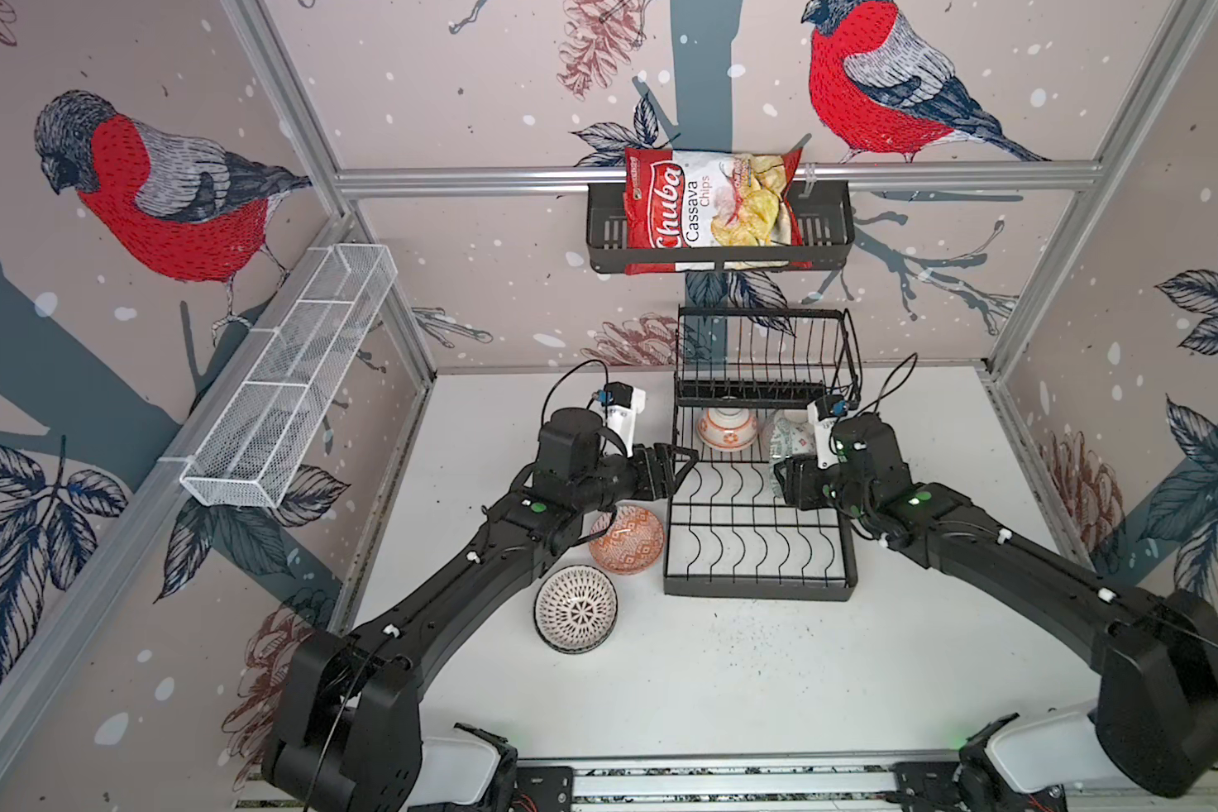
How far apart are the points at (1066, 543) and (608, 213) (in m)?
0.941
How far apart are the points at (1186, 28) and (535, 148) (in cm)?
89.4
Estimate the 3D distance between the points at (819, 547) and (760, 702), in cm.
25.1
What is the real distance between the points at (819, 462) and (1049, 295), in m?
0.665
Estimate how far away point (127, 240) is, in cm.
62.3
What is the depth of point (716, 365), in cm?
119.3
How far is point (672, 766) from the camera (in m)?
0.779
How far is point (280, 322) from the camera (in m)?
0.793
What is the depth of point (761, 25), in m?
0.818
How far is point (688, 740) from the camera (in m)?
0.791
